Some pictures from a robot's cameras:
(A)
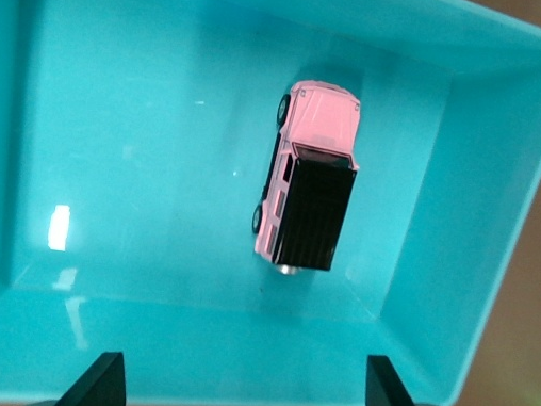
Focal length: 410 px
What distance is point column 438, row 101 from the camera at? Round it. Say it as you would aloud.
Thirty-two centimetres.
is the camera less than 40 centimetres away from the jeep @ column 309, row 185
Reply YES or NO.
YES.
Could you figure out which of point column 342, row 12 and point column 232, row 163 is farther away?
Point column 232, row 163.
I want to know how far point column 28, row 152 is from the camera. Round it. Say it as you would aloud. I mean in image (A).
Twenty-seven centimetres.
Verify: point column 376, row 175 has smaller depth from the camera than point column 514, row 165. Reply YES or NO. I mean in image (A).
NO.
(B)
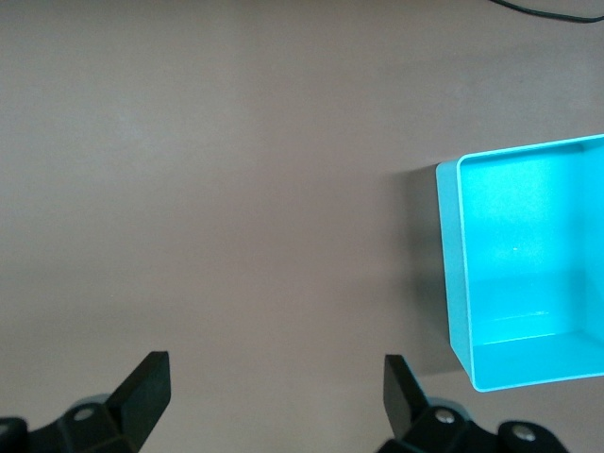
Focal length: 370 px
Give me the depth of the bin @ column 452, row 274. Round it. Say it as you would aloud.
Fifty-three centimetres.
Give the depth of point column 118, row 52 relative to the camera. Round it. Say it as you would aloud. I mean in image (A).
Twenty-seven centimetres.
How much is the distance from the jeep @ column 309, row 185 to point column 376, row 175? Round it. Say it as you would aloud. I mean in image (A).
Nine centimetres.
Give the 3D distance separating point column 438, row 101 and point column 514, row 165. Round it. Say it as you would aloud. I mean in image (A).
Nine centimetres.
